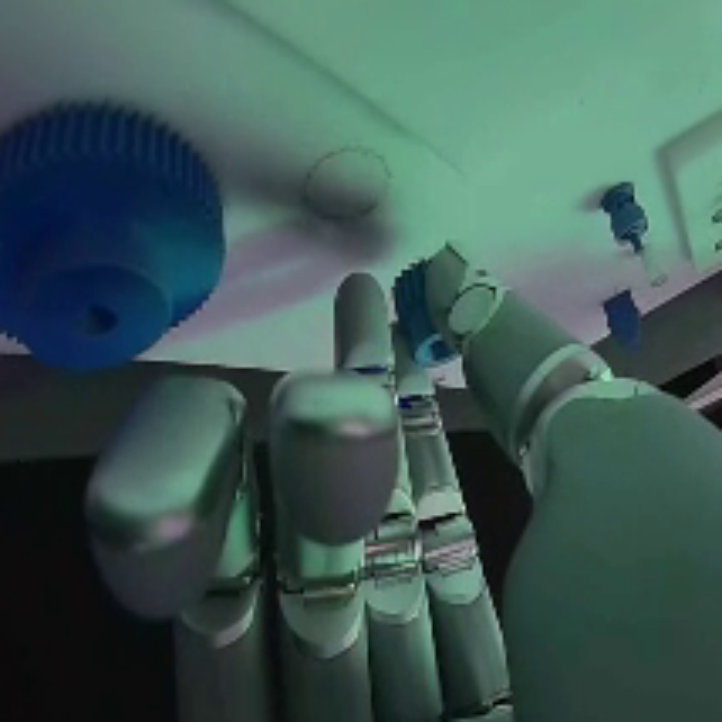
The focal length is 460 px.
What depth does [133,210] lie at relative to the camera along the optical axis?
0.088 metres

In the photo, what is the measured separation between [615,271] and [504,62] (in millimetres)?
155

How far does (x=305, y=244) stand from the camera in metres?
0.136

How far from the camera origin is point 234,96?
0.089 metres

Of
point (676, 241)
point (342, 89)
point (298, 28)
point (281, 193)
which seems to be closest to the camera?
point (298, 28)

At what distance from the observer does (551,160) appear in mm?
126

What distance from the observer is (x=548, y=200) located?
144mm

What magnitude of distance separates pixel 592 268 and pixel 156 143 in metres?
0.183

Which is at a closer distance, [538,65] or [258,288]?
[538,65]

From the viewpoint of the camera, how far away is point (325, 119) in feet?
0.331

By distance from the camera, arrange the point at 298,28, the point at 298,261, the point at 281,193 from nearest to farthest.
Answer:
the point at 298,28 → the point at 281,193 → the point at 298,261

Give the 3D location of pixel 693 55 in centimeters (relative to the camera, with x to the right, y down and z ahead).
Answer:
(8.1, -7.1, 9.1)

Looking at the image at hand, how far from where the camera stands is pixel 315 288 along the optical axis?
0.157 m

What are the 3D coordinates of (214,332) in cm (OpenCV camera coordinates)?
(-5.1, -0.9, 16.0)

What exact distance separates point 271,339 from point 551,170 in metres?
0.110

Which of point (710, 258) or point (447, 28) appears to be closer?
point (447, 28)

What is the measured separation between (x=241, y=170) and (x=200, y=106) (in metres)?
0.019

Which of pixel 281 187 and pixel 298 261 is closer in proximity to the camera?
pixel 281 187

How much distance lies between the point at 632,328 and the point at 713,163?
114 mm

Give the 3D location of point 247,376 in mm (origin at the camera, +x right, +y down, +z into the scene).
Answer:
(-49, 4, 198)

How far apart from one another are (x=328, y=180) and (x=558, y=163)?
0.228 ft

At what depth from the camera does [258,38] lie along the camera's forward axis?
0.080 metres

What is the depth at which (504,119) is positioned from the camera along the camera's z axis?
0.327 feet
